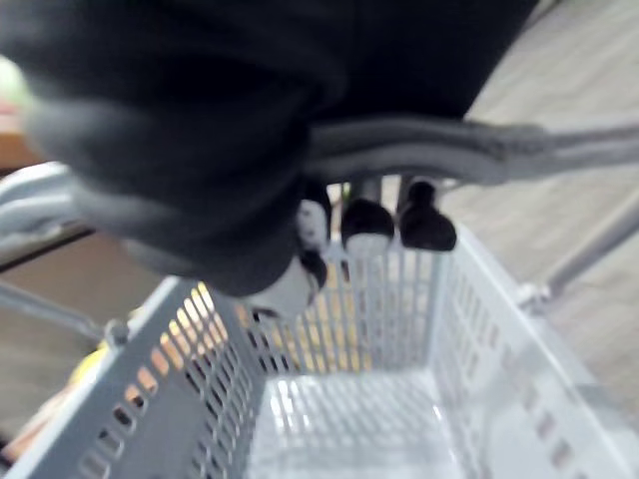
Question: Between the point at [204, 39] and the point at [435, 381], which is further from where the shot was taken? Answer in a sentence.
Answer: Of the point at [435, 381] and the point at [204, 39], the camera is farther from the point at [435, 381].

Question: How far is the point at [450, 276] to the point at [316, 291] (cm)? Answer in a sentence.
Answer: A string stretched from the point at [450, 276] to the point at [316, 291] would measure 20.9 centimeters.

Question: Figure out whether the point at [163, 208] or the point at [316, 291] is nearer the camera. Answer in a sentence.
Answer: For the point at [316, 291] versus the point at [163, 208], closer to the camera is the point at [163, 208].

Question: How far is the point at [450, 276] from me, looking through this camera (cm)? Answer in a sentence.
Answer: The point at [450, 276] appears at a camera distance of 27.7 centimeters.

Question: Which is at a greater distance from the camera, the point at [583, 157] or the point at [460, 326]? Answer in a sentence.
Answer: For the point at [583, 157] versus the point at [460, 326], the deeper object is the point at [460, 326].

